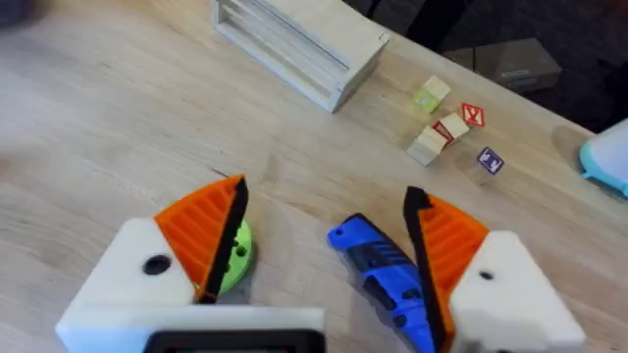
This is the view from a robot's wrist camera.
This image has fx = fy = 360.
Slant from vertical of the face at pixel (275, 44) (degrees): 29 degrees
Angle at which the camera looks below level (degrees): 61 degrees
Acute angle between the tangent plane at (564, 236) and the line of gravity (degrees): 90 degrees
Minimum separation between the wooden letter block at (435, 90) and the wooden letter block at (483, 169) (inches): 2.6 in
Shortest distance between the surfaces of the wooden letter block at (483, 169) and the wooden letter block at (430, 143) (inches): 1.5 in
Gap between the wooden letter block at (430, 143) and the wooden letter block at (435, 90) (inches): 2.0 in
